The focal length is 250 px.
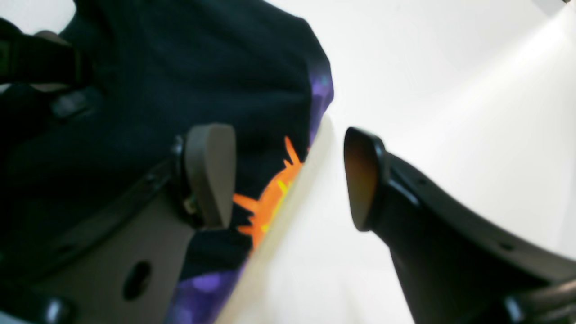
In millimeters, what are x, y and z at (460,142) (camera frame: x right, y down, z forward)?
(176, -20, 252)

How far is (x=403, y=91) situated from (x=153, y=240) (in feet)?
0.860

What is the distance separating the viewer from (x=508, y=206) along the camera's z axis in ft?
0.792

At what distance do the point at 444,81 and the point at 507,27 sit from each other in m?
0.148

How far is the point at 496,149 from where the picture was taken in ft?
0.846

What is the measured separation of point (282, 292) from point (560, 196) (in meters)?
0.307

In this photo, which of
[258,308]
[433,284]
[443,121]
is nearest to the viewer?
[433,284]

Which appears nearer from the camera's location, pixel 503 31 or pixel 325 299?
pixel 325 299

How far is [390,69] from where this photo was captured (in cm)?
26.0

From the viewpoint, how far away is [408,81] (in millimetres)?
261

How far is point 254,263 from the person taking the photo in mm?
188

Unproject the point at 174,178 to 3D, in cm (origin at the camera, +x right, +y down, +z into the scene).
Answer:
(-3.7, 0.5, 7.9)

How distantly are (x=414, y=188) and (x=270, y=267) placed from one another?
14.8 cm

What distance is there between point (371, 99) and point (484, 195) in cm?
14.5

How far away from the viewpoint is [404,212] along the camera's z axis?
2.84 inches

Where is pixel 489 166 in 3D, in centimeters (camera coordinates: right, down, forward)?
(20.5, 0.4, 25.0)

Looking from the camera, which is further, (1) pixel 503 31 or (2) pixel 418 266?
(1) pixel 503 31

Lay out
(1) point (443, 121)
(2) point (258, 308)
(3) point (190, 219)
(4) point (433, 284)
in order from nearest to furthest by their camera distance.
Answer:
(4) point (433, 284) → (3) point (190, 219) → (2) point (258, 308) → (1) point (443, 121)

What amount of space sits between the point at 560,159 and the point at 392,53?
0.737 feet

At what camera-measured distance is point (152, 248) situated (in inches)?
2.71

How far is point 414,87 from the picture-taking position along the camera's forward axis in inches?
10.22

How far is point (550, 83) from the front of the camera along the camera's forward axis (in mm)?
301

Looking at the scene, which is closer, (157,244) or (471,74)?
(157,244)
